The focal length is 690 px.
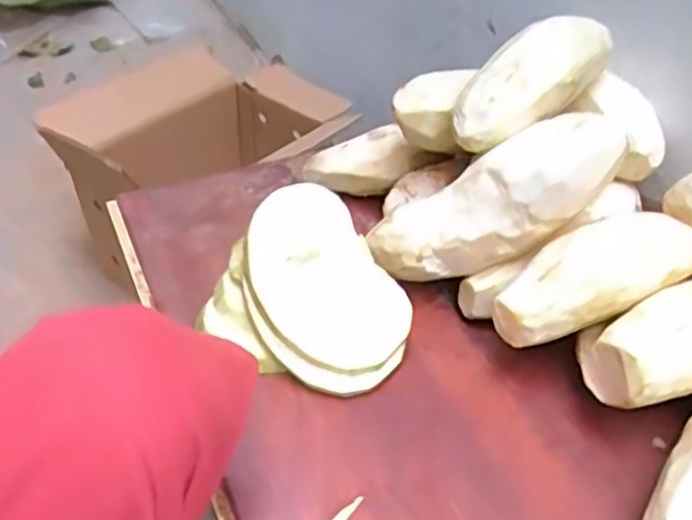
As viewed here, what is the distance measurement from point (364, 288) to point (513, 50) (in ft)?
0.641

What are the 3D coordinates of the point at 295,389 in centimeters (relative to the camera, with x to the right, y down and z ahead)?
(-3.4, 8.8, 46.8)

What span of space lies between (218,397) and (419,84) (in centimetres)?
29.7

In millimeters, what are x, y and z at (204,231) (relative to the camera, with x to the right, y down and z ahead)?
(-114, -23, 560)

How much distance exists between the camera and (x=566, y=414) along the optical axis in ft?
1.550

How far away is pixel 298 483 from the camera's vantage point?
1.400ft

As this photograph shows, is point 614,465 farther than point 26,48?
No

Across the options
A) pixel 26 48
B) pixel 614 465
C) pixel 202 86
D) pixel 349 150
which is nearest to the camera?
pixel 614 465

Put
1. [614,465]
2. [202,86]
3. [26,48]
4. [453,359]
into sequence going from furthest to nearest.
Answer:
1. [26,48]
2. [202,86]
3. [453,359]
4. [614,465]

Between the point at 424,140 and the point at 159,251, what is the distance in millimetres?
230

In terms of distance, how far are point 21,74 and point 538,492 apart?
1.090 metres

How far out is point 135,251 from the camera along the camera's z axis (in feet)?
1.835

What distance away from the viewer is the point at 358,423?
45.8 cm

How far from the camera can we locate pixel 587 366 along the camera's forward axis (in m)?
0.434

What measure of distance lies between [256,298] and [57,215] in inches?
22.35

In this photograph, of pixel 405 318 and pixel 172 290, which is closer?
pixel 405 318

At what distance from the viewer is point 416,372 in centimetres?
48.7

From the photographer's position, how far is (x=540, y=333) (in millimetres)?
453

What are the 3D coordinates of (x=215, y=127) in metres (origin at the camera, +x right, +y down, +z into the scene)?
(-0.164, -0.166, 0.869)

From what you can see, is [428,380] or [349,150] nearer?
[428,380]

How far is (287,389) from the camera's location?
467 millimetres

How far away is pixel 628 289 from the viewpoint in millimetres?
442

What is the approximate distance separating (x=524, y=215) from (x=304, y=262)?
0.498 ft
